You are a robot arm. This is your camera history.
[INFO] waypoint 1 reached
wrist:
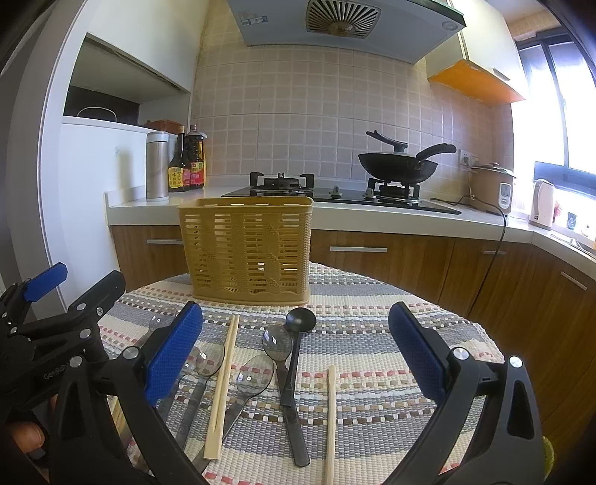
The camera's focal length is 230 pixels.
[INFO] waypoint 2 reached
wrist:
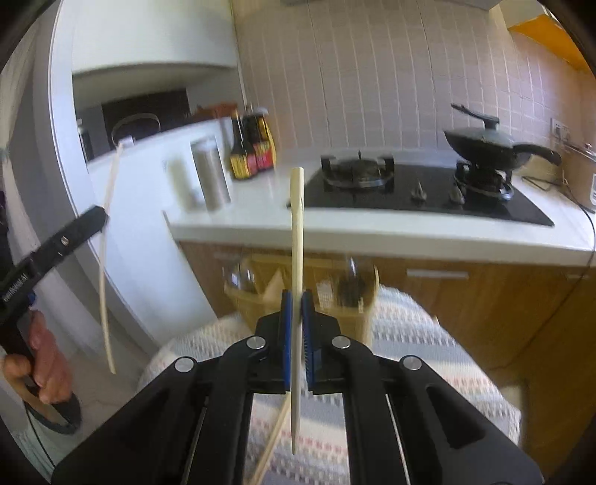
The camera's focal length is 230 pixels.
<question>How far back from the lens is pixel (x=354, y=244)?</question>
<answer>0.420 metres</answer>
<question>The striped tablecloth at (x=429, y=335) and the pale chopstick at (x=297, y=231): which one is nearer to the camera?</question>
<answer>the pale chopstick</answer>
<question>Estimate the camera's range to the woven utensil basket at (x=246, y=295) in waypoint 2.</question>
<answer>0.266 metres</answer>
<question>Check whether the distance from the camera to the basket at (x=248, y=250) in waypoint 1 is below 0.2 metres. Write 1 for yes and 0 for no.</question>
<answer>0</answer>
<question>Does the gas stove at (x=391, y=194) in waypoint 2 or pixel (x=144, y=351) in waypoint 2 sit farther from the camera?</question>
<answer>pixel (x=144, y=351) in waypoint 2</answer>
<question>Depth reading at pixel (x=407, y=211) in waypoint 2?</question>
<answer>0.440 metres</answer>
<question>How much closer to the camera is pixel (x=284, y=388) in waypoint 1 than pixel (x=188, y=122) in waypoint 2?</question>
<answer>0.612 metres</answer>
